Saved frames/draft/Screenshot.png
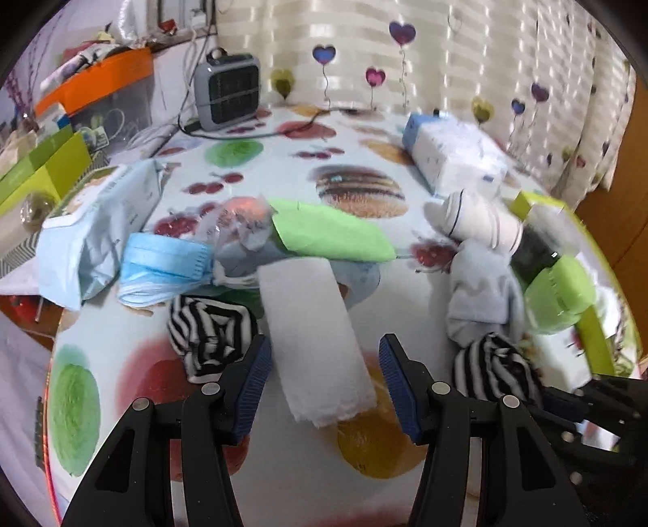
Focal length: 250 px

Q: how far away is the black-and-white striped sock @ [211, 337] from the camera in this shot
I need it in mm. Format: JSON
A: {"answer_mm": 115}
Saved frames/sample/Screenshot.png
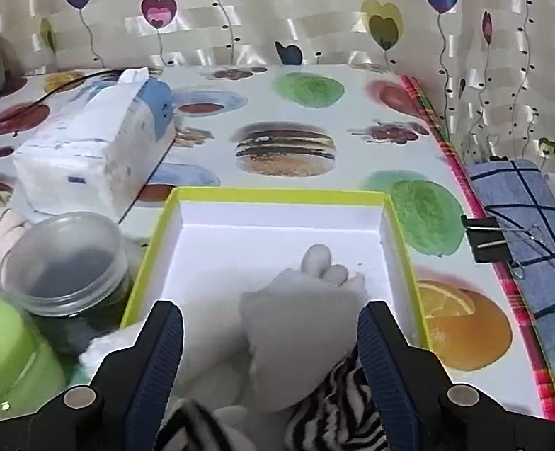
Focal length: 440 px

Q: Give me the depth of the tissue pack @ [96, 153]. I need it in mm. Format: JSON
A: {"answer_mm": 275}
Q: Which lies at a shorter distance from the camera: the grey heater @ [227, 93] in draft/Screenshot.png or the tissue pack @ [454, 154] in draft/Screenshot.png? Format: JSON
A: {"answer": "tissue pack"}
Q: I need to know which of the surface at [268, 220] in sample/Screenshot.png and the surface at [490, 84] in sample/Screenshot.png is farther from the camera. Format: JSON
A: {"answer": "surface at [490, 84] in sample/Screenshot.png"}
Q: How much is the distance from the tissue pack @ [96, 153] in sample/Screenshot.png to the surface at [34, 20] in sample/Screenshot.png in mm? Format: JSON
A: {"answer_mm": 464}
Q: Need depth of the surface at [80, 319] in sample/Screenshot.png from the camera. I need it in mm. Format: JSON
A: {"answer_mm": 196}
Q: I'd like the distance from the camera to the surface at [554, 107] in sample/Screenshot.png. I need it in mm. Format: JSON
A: {"answer_mm": 583}
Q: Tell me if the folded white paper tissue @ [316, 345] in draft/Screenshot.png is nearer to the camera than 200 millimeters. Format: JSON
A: {"answer": true}
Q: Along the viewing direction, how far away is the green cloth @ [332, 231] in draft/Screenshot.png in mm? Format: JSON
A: {"answer_mm": 175}
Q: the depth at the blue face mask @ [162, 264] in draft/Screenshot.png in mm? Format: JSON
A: {"answer_mm": 139}
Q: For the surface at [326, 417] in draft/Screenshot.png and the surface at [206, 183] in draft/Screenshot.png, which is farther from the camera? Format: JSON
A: {"answer": "surface at [206, 183] in draft/Screenshot.png"}
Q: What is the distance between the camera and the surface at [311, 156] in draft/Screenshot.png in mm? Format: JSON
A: {"answer_mm": 282}
